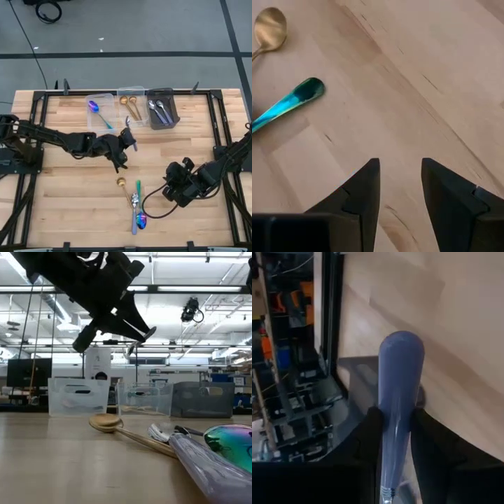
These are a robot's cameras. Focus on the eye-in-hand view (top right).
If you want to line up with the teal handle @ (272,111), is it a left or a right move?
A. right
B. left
B

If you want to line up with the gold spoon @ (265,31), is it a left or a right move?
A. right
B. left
B

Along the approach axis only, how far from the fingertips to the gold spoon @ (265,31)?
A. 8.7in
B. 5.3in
B

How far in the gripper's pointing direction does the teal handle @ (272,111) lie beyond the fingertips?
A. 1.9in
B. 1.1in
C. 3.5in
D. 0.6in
C

